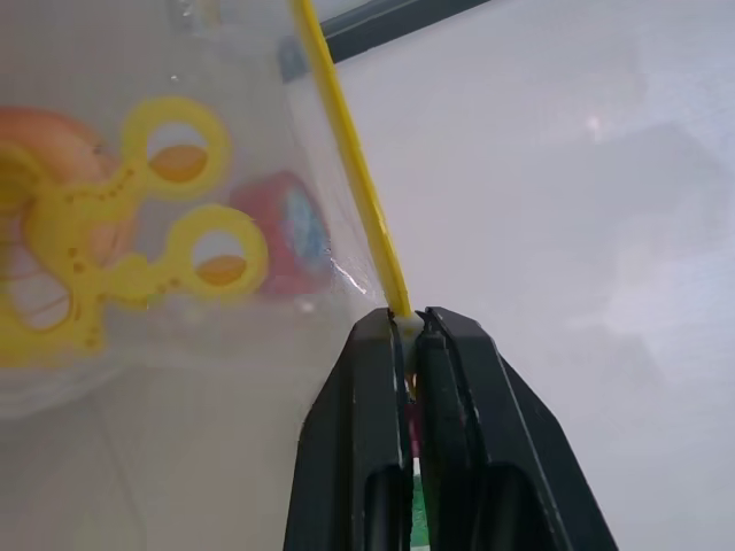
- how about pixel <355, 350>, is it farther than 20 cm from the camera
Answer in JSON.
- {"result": false}
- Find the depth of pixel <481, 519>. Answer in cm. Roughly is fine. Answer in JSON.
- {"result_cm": 6}
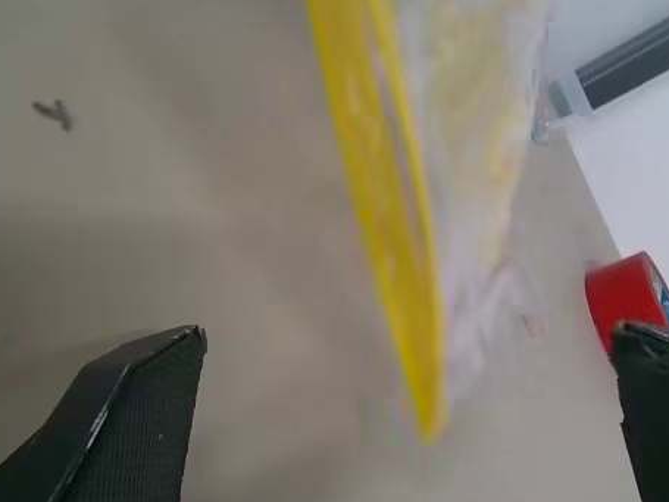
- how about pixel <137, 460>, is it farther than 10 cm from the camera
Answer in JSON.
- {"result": false}
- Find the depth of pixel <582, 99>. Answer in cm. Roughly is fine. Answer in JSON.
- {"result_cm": 80}
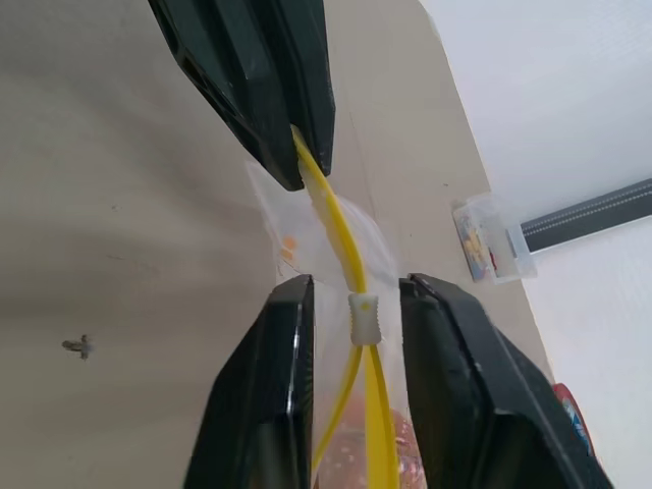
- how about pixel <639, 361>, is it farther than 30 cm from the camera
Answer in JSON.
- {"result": true}
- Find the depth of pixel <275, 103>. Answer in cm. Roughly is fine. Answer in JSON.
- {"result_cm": 9}
